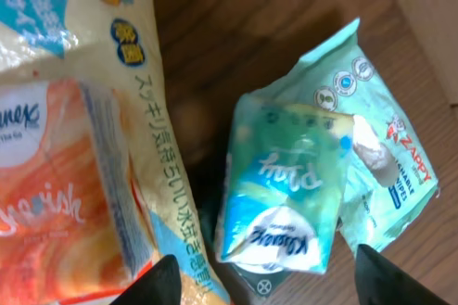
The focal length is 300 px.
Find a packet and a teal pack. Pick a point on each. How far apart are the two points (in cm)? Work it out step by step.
Packet: pixel (291, 139), depth ≈ 13.2 cm
Teal pack: pixel (332, 82), depth ≈ 16.3 cm
Gap across the image ≈ 4.3 cm
Depth gap = 16.3 - 13.2 = 3.1 cm
Total distance = sqrt(gap across the image^2 + depth gap^2) = sqrt(4.3^2 + 3.1^2) = 5.3 cm
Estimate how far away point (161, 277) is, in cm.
7.7
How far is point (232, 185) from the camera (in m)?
0.133
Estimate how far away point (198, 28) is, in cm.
16.9
